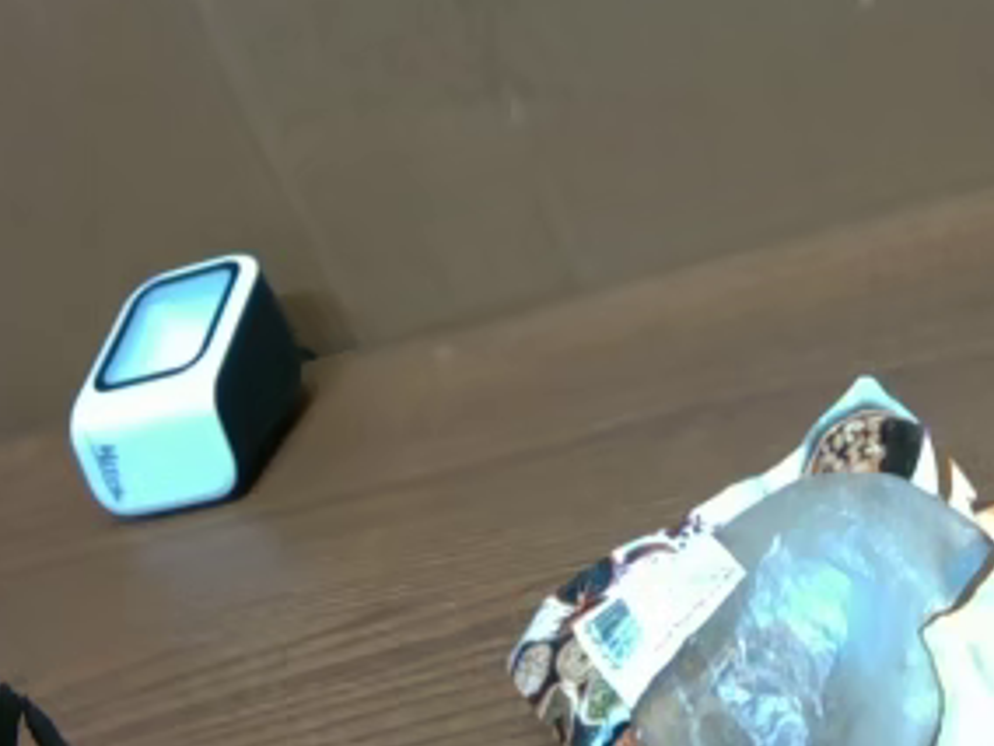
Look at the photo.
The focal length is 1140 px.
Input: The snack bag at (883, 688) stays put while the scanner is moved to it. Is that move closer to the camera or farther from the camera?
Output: closer
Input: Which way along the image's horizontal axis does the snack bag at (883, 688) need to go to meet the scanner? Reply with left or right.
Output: left
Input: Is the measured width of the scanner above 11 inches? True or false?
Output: false
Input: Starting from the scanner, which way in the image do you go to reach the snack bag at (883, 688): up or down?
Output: down
